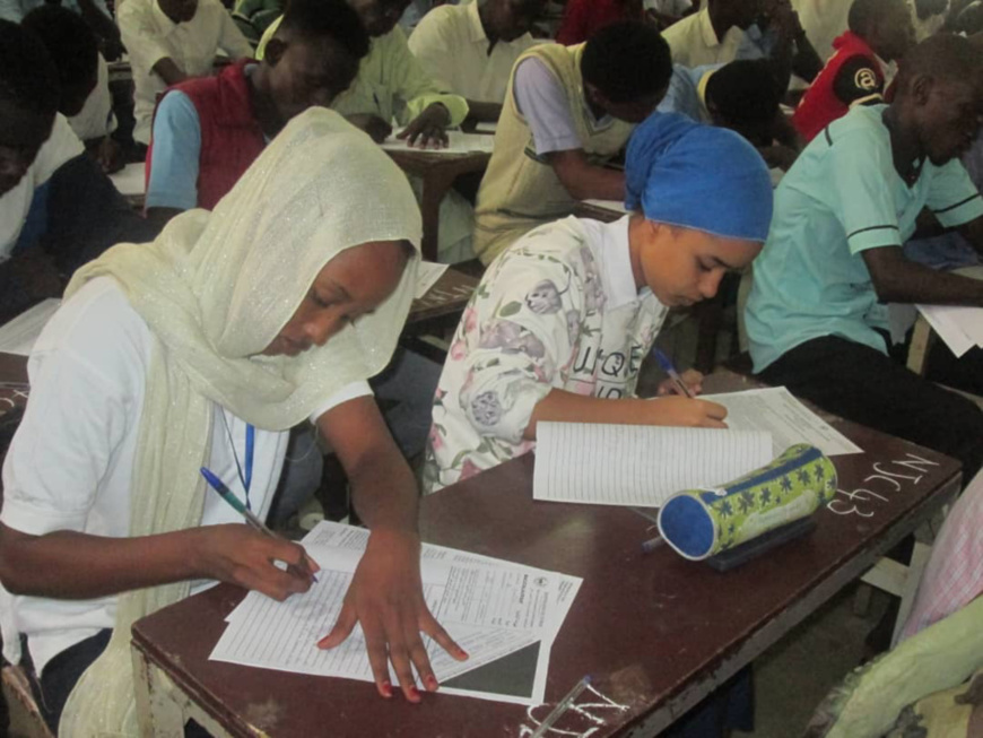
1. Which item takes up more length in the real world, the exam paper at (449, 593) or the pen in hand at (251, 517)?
The exam paper
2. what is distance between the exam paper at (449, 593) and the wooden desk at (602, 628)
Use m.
0.14 m
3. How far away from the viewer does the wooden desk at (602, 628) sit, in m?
1.28 m
